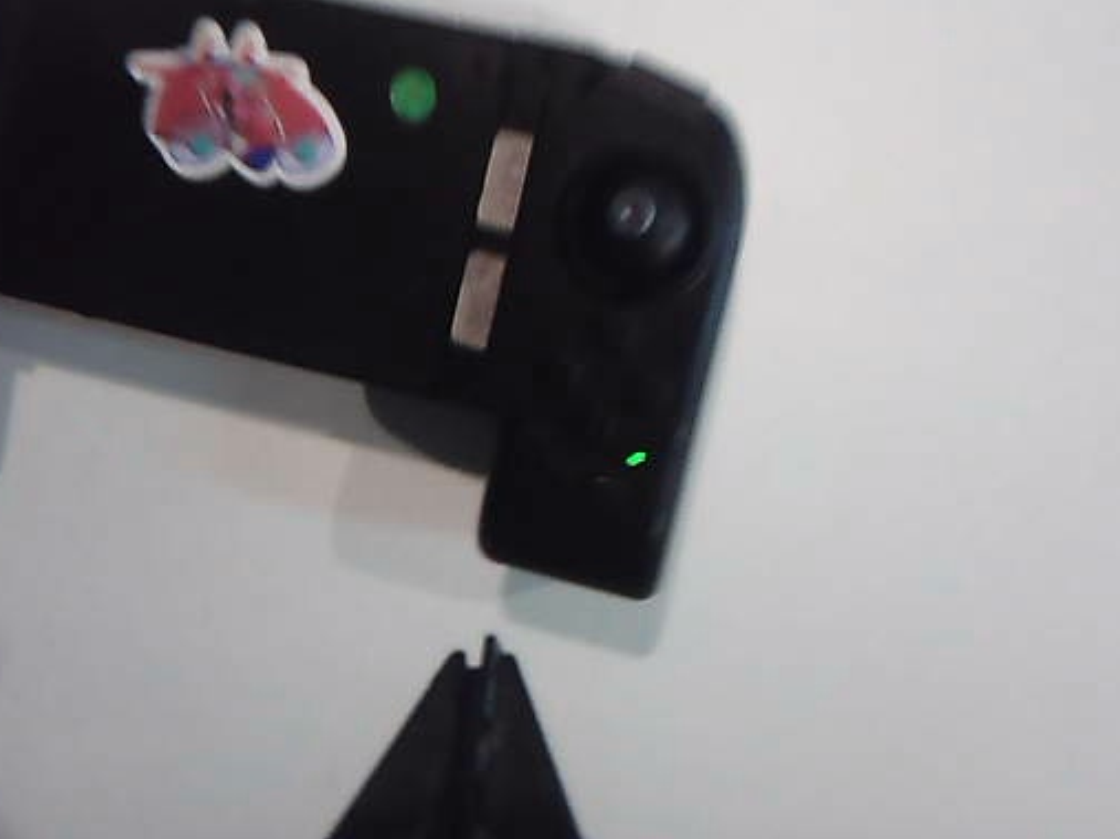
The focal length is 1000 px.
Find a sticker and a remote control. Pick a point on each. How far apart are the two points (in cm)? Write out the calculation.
Sticker: at (233, 104), depth ≈ 20.9 cm
Remote control: at (303, 243), depth ≈ 20.9 cm
Difference across the image ≈ 3.2 cm
Depth difference = 20.9 − 20.9 = 0.0 cm
Distance = √(difference across the image² + depth difference²) = √(3.2² + 0.0²) = 3.2 cm
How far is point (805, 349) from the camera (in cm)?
22.8
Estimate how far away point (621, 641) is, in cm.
24.2
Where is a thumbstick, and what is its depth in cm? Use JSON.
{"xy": [637, 215], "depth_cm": 18.8}
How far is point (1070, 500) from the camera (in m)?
0.220
